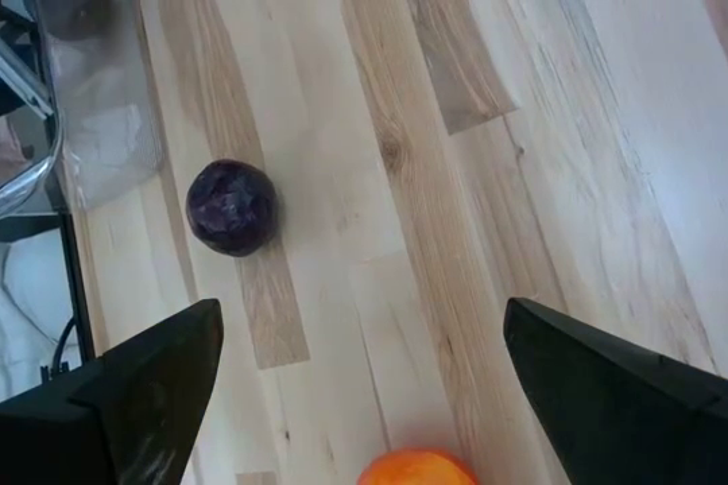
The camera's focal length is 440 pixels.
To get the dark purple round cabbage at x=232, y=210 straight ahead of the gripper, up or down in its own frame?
The gripper should go down.
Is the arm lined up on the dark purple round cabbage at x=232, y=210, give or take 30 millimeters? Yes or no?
No.
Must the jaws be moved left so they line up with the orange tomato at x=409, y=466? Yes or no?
No.
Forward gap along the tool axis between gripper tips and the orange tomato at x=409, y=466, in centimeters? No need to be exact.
Still 8 centimeters.
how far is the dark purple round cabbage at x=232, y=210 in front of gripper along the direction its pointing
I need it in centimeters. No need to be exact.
About 17 centimeters, forward only.
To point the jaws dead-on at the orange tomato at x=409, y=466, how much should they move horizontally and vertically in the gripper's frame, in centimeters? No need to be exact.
It's 3 centimeters right and 13 centimeters down.
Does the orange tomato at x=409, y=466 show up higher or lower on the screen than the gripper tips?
In the image, the orange tomato at x=409, y=466 appears lower than the gripper tips.
